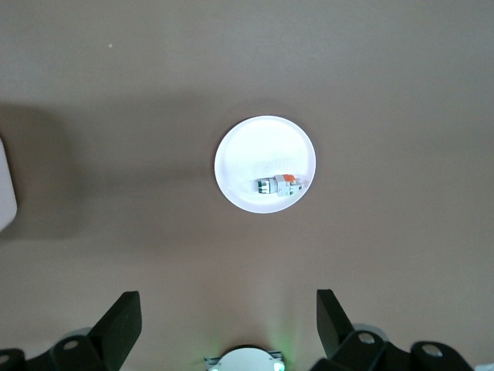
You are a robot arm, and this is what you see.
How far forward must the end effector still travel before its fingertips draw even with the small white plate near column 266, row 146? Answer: Around 0.394m to go.
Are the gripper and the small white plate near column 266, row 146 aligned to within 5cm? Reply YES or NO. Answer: NO.
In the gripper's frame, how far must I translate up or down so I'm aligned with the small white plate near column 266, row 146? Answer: Shift 0.088m up.
